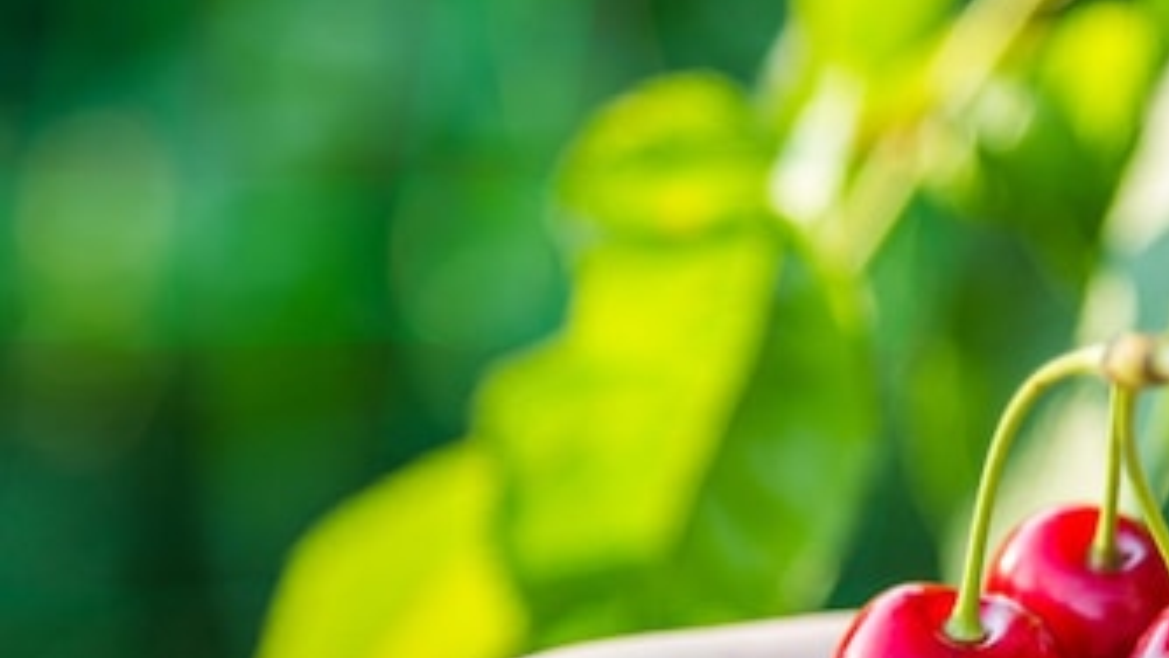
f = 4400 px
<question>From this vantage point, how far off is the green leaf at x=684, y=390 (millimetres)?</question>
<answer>410</answer>
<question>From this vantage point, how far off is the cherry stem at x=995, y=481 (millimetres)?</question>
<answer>393</answer>
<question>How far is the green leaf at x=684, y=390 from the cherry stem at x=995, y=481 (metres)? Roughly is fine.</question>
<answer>0.04</answer>
